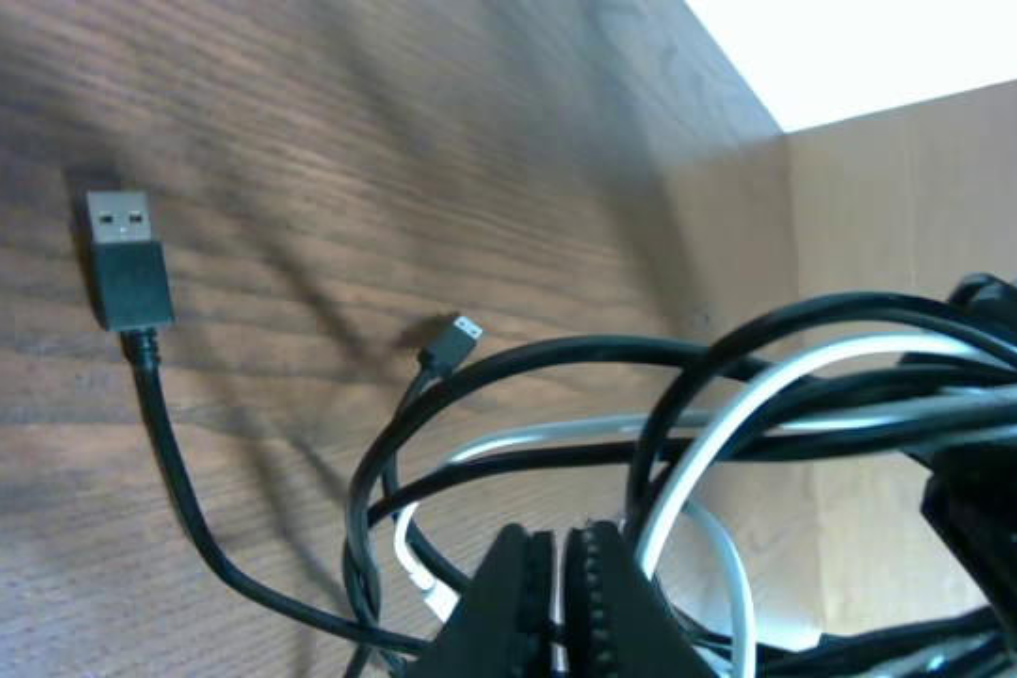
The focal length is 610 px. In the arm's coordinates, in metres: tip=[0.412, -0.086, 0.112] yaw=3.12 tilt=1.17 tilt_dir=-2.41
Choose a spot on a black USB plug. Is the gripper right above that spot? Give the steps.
Black USB plug: pixel (129, 253)
Where the gripper would land: (147, 521)
Gap right in the image ≈ -0.018 m
Gap up in the image ≈ 0.065 m
Image right, in the arm's axes = (cos(yaw), sin(yaw)) = (cos(3.12), sin(3.12)) = (-1.000, 0.022)
Image up, in the arm's axes = (-sin(yaw), cos(yaw)) = (-0.022, -1.000)
Move = gap right × image right + gap up × image up = -0.018 × (-1.000, 0.022) + 0.065 × (-0.022, -1.000) = (0.017, -0.065) m
Target = tip + move = (0.412, -0.086) + (0.017, -0.065) = (0.429, -0.151) m
Length of the move = √(0.017² + (-0.065)²) = 0.067 m
Lined up (within 0.02 m)? 0.067 ≥ 0.02, so no
